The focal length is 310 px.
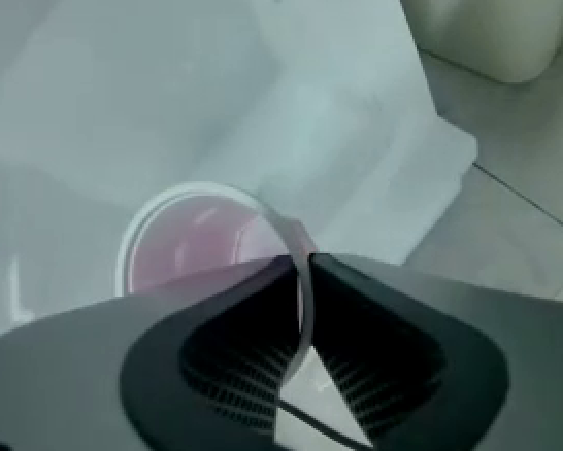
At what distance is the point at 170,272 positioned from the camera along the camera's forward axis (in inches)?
5.35

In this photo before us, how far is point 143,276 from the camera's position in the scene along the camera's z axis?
130 millimetres

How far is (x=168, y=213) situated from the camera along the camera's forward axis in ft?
0.40

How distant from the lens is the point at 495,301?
0.07 m

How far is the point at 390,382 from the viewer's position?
89mm

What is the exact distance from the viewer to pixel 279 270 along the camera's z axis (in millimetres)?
105

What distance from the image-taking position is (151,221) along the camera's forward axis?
0.398 feet

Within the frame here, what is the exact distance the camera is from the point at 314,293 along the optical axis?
11.1cm
